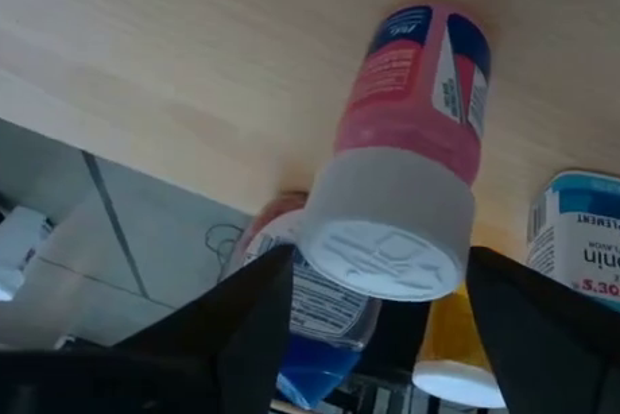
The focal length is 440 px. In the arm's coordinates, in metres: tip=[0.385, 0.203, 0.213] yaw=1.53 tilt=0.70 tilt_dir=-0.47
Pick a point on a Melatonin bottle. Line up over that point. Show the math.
Melatonin bottle: at (615, 255)
Spot straight below the gripper: (389, 267)
Gap right in the picture ≈ 0.065 m
Gap up in the picture ≈ -0.022 m (measured in the arm's xy plane; from this camera angle, the point appears above the landing spot)
Picture right, in the arm's axes = (cos(yaw), sin(yaw)) = (cos(1.53), sin(1.53)) = (0.041, 0.999)
Picture up, in the arm's axes = (-sin(yaw), cos(yaw)) = (-0.999, 0.041)
Move = gap right · picture right + gap up · picture up = 0.065 · (0.041, 0.999) + (-0.022) · (-0.999, 0.041) = (0.025, 0.064) m
Goal = tip + move = (0.385, 0.203) + (0.025, 0.064) = (0.410, 0.267) m
Length of the move = √(0.025² + 0.064²) = 0.069 m
Lined up before the move (within 0.02 m)? 0.069 ≥ 0.02, so no
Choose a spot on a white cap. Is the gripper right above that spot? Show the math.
White cap: at (388, 236)
Spot straight below the gripper: (389, 267)
Gap right in the picture ≈ 0.000 m
Gap up in the picture ≈ 0.027 m
Picture right, in the arm's axes = (cos(yaw), sin(yaw)) = (cos(1.53), sin(1.53)) = (0.041, 0.999)
Picture up, in the arm's axes = (-sin(yaw), cos(yaw)) = (-0.999, 0.041)
Move = gap right · picture right + gap up · picture up = 0.000 · (0.041, 0.999) + 0.027 · (-0.999, 0.041) = (-0.027, 0.001) m
Goal = tip + move = (0.385, 0.203) + (-0.027, 0.001) = (0.358, 0.204) m
Length of the move = √((-0.027)² + 0.001²) = 0.027 m
Lined up (within 0.02 m)? 0.027 ≥ 0.02, so no
